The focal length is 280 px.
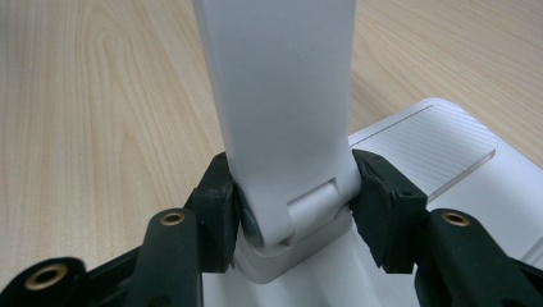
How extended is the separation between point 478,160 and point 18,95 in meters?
0.251

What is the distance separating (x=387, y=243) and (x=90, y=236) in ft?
0.378

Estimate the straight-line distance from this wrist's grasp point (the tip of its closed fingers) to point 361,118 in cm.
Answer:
8.2

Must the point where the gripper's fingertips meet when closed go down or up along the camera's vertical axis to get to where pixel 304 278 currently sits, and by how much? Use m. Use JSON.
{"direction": "down", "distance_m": 0.037}

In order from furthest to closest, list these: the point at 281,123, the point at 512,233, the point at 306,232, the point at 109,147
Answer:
the point at 109,147, the point at 512,233, the point at 306,232, the point at 281,123

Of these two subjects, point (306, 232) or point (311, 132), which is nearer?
point (311, 132)

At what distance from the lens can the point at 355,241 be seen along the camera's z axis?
10.5cm

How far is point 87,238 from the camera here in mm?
115

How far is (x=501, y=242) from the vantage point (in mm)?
110

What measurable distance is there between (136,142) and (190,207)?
9.4 centimetres

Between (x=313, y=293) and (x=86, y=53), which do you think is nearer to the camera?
(x=313, y=293)

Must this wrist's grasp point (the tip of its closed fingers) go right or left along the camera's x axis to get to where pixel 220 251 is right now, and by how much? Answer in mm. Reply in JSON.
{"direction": "left", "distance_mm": 21}

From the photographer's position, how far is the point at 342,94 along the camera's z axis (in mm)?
64

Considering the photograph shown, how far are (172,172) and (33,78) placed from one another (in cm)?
11.9

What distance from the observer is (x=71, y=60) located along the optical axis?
18.6 centimetres

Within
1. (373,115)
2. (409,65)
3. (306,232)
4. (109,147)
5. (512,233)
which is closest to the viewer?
(306,232)

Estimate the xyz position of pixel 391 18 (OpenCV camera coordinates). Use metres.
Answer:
(0.115, -0.129, 0.265)

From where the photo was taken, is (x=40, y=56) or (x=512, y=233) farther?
(x=40, y=56)

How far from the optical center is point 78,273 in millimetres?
53

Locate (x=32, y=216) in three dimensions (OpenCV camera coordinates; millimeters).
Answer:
(-102, 27, 119)

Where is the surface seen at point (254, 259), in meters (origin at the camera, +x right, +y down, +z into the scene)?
(-0.005, 0.033, 0.086)

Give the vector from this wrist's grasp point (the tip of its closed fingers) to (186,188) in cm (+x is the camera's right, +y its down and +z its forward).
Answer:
(-4.9, 1.0, 2.1)

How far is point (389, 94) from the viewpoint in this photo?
0.629ft

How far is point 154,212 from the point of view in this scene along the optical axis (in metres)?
0.124

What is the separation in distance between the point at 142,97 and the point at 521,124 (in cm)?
24.6

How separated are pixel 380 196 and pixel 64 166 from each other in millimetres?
144

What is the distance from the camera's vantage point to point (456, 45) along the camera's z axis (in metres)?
0.242
